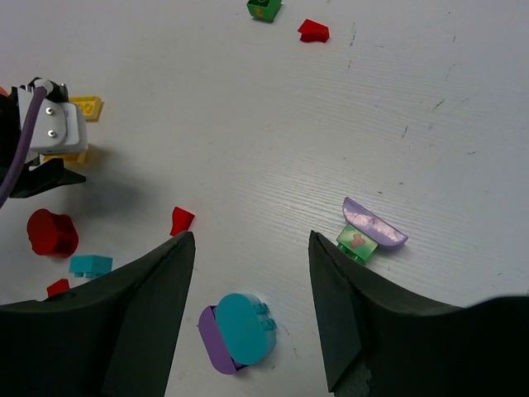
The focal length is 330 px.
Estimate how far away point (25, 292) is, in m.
0.41
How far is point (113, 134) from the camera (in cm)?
44.4
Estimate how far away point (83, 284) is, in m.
0.09
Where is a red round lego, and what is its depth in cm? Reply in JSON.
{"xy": [52, 233], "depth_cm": 38.6}
